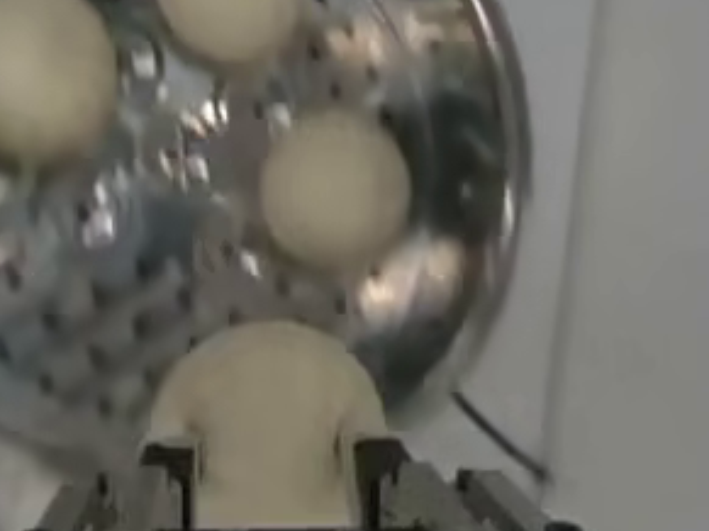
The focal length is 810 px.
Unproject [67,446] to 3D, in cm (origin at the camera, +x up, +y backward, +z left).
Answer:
(-7.8, -33.0, 12.3)

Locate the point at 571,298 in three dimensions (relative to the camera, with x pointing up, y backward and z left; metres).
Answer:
(-0.026, -0.654, -0.165)

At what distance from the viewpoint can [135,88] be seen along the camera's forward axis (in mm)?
370

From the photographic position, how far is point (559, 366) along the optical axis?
64.1cm

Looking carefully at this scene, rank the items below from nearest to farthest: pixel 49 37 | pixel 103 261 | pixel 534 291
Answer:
1. pixel 49 37
2. pixel 103 261
3. pixel 534 291

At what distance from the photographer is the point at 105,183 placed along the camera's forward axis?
0.36m

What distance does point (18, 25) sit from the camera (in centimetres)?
31.0

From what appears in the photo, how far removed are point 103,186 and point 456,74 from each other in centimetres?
17.7

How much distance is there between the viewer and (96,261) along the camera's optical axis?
0.36m

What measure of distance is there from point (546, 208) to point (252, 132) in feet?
1.09

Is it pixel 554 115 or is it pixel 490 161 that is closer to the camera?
pixel 490 161

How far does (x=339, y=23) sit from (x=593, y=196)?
1.110ft

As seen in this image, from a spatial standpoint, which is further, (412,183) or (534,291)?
(534,291)

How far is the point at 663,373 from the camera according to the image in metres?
0.69

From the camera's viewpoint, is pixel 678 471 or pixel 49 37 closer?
pixel 49 37

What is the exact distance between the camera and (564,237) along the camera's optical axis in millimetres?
658

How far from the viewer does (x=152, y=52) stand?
0.37 m

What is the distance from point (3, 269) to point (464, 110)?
8.95 inches

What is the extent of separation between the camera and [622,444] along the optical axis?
65.9 cm

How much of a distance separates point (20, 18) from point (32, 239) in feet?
0.32

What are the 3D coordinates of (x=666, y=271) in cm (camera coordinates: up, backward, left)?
(-0.5, -69.9, -25.1)

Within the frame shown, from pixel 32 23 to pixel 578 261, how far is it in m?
0.47

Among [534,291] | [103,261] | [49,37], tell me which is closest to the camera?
[49,37]
